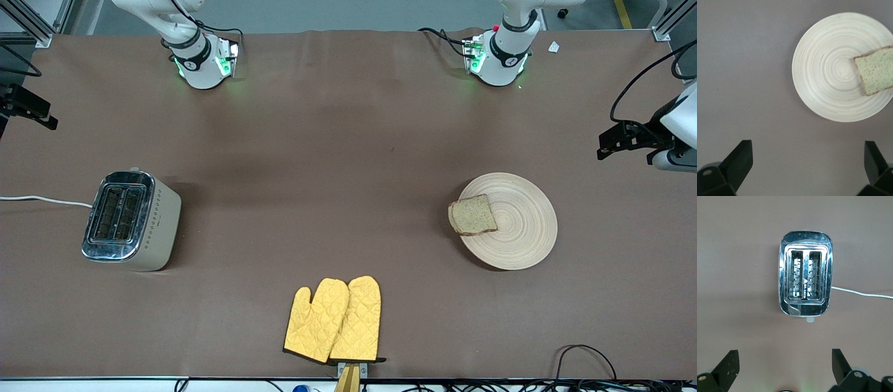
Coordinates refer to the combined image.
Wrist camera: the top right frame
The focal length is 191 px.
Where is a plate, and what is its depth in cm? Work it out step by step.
Position in the image: (828, 78)
Edges: (843, 122), (844, 13)
Apparent size = √((844 − 843)² + (122 − 13)²) = 109 px
Physical size ≈ 30.6 cm
Distance = focal length × physical size / apparent size = 191 × 30.6 / 109 = 53.6 cm
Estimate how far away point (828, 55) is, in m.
0.544
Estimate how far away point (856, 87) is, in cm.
56.0
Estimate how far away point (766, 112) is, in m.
0.590
